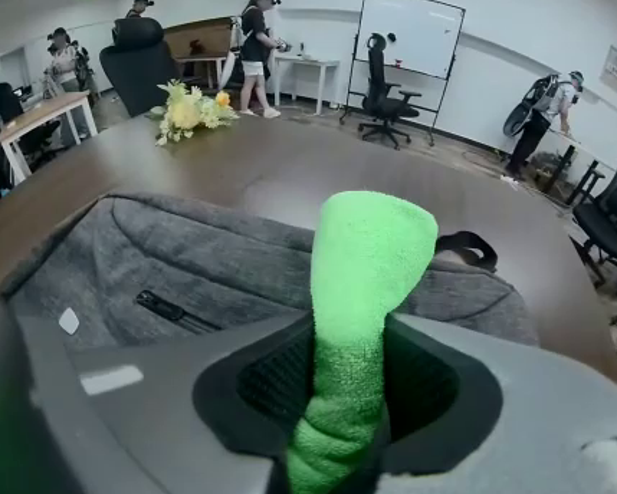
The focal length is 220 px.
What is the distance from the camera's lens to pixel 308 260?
6.23 inches

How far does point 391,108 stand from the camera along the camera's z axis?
5.520ft

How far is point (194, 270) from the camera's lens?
0.166 m

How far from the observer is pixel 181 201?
0.655ft

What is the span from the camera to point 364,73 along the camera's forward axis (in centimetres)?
222.9

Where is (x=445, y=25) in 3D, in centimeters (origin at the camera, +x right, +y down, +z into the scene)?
(134.4, -230.9, 122.9)

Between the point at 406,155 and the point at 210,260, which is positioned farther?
the point at 406,155

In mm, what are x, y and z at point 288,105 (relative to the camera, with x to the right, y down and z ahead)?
(-380, -2102, 2864)

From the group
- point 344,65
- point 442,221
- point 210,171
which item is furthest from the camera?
point 344,65

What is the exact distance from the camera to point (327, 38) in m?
2.133

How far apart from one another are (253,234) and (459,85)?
3.162m

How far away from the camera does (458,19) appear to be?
3.658 ft

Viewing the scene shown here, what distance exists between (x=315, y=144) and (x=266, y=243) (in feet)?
1.067

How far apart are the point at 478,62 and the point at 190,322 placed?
3289 millimetres

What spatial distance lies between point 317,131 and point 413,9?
256.0 cm

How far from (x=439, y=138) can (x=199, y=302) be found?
123.36 inches

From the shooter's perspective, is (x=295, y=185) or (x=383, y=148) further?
(x=383, y=148)

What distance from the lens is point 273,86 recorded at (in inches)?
110.53

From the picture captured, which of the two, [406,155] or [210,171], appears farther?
[406,155]

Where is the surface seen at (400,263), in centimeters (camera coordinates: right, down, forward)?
(4.0, 0.8, 9.0)

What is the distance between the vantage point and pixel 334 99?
277.8 cm

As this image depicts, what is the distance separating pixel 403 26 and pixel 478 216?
8.838 ft

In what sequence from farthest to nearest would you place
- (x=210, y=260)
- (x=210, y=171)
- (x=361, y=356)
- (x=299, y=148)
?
1. (x=299, y=148)
2. (x=210, y=171)
3. (x=210, y=260)
4. (x=361, y=356)
